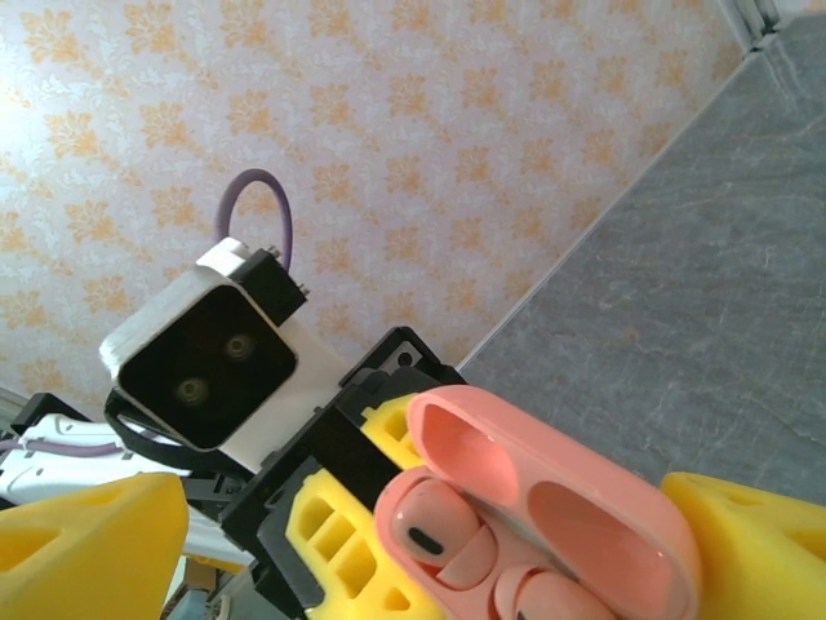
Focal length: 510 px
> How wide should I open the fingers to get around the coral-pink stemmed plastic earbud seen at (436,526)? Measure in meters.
0.013m
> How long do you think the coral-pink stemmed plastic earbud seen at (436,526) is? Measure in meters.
0.020m
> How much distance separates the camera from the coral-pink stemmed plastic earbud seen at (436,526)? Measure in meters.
0.092m
